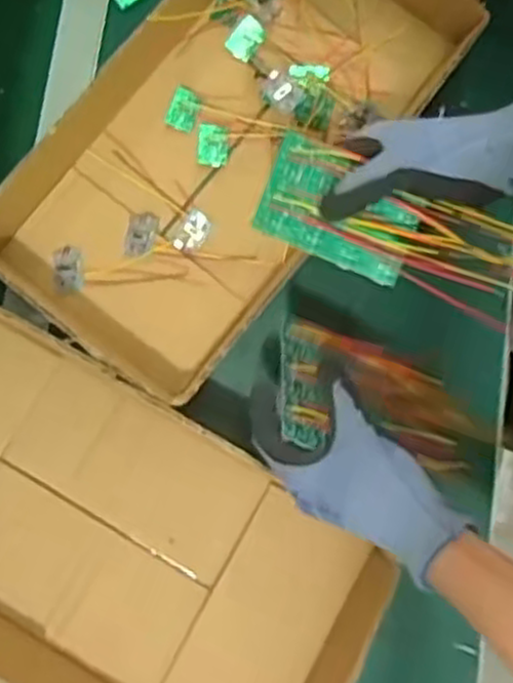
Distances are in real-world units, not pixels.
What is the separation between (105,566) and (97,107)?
0.405m

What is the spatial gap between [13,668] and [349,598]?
313mm

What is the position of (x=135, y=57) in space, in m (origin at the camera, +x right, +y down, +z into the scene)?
(-0.100, -0.235, 0.615)

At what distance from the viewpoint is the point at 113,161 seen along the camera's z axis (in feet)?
2.219

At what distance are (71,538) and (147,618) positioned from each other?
0.096 metres

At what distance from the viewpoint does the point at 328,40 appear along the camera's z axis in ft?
2.204

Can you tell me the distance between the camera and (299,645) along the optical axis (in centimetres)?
75.2

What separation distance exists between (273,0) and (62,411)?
1.325ft

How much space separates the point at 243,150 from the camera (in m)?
0.667

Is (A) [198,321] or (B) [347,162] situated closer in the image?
(B) [347,162]

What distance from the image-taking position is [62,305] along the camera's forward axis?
0.678m

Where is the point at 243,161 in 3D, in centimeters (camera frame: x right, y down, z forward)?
(-1.2, -16.0, 66.9)

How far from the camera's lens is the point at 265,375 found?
66.9 cm

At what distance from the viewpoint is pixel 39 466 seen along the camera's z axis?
2.190 feet

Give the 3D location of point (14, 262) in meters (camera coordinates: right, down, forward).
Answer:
(-0.208, -0.071, 0.669)

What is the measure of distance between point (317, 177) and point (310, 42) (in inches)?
9.26

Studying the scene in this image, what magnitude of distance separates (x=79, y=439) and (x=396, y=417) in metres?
0.261

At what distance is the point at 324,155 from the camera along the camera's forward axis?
0.499 m

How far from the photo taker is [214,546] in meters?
0.684

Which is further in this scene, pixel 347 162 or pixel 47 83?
pixel 47 83
